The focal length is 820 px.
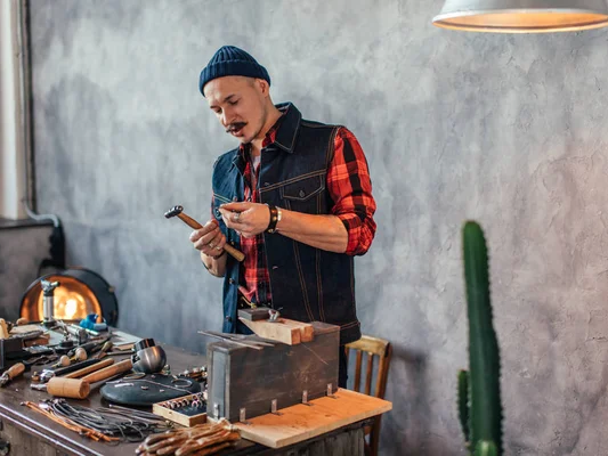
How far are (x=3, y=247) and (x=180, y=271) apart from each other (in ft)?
4.41

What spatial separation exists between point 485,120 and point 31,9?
3747mm

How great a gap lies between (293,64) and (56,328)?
1700 mm

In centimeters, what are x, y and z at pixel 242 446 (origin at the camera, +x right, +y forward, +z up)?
(-16, 217, -58)

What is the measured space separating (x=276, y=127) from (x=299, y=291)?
572mm

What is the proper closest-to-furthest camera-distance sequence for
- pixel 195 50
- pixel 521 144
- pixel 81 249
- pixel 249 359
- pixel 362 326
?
pixel 249 359 → pixel 521 144 → pixel 362 326 → pixel 195 50 → pixel 81 249

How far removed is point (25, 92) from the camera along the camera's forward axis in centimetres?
579

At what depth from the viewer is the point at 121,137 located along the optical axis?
17.1 ft

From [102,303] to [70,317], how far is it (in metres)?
0.20

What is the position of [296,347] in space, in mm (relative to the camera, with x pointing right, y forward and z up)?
(-23, 2342, -340)

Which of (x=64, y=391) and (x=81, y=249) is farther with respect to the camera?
(x=81, y=249)

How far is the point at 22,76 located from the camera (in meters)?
5.78

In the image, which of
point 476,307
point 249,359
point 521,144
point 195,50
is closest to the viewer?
point 476,307

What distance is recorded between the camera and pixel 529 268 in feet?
10.6

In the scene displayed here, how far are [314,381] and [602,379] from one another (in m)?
1.25

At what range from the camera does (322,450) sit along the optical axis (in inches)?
90.3

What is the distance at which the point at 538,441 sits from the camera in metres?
3.26

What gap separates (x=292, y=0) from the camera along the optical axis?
408 cm

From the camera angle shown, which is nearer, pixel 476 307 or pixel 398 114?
pixel 476 307

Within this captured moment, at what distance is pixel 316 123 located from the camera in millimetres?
2912

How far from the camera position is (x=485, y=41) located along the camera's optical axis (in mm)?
3307

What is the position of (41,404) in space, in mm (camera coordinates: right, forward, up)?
(-823, 2574, -553)

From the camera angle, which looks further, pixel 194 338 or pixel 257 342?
pixel 194 338
